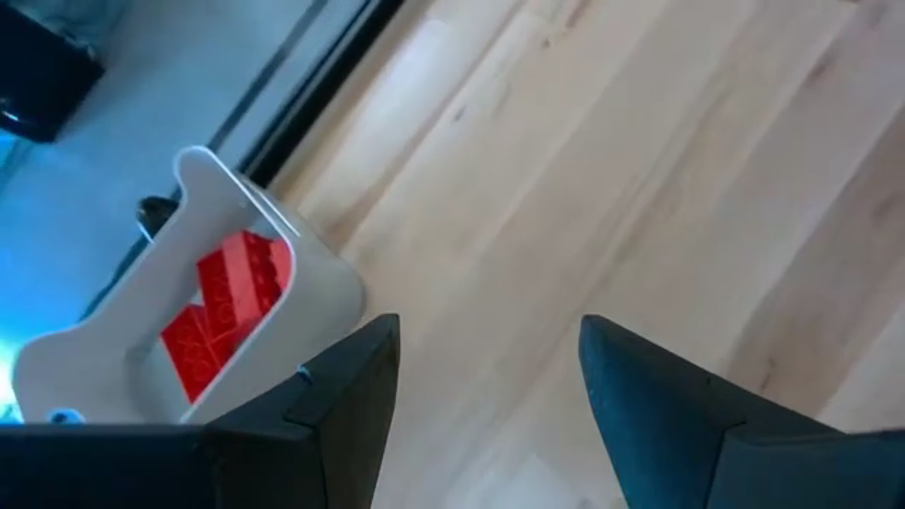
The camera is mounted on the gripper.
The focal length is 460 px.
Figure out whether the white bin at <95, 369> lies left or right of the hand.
Left
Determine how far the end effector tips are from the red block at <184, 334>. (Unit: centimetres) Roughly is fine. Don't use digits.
Thirty centimetres
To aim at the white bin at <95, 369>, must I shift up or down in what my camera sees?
Down
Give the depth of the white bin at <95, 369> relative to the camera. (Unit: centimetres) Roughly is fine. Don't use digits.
Thirty-three centimetres
